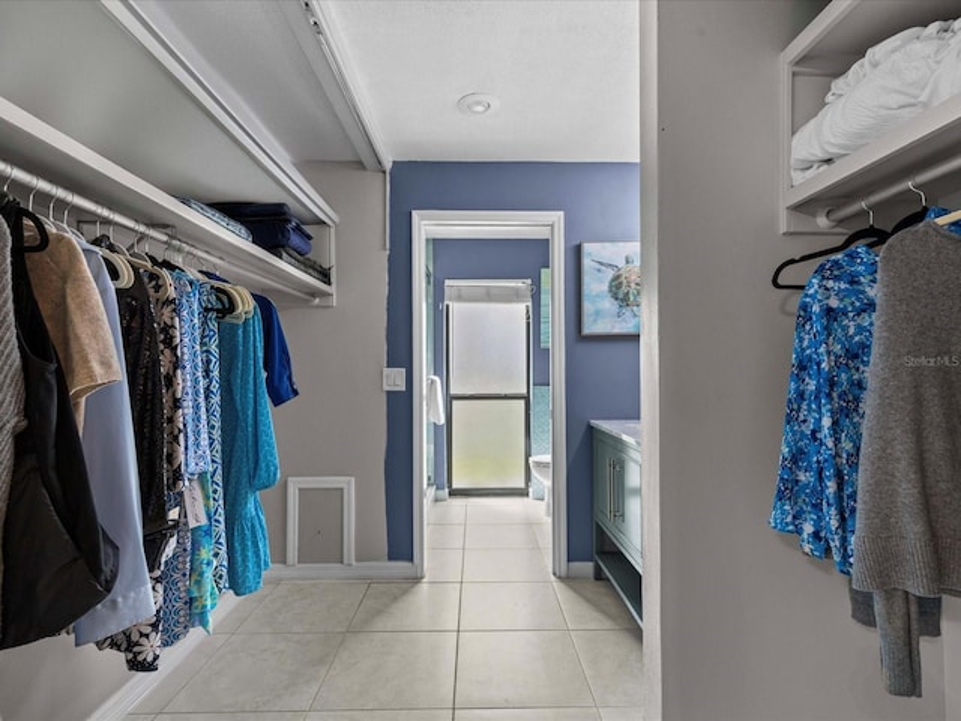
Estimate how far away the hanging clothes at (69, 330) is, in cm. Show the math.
Endpoints: (47, 228), (80, 431)
Actual size ≈ 35.8 cm
Size in the image = sqrt((80 - 47)^2 + (431 - 228)^2) = 206 px
Focal length ≈ 500 px
Distance = focal length * actual size / size in the image = 500 * 35.8 / 206 = 86.9 cm
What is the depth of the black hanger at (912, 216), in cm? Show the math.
Endpoints: (912, 182), (891, 236)
Actual size ≈ 11.1 cm
Size in the image = sqrt((912 - 891)^2 + (236 - 182)^2) = 58 px
Distance = focal length * actual size / size in the image = 500 * 11.1 / 58 = 95.7 cm
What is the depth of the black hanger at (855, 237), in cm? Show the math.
Endpoints: (773, 288), (877, 226)
Actual size ≈ 25.9 cm
Size in the image = sqrt((877 - 773)^2 + (288 - 226)^2) = 121 px
Distance = focal length * actual size / size in the image = 500 * 25.9 / 121 = 107.0 cm
